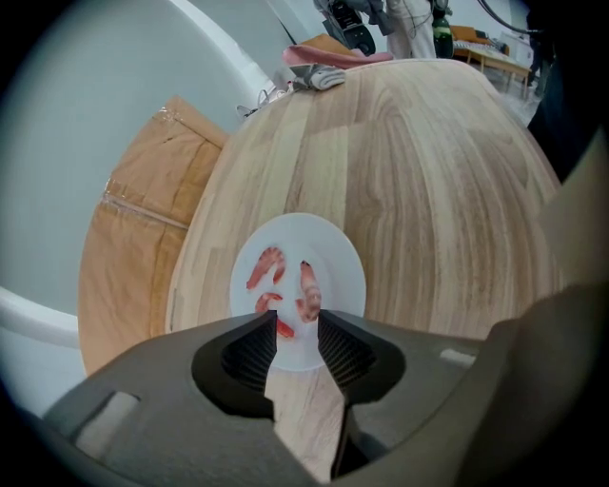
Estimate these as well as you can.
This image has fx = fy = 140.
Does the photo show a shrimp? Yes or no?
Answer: yes
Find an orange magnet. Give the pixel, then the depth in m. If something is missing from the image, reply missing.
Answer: missing
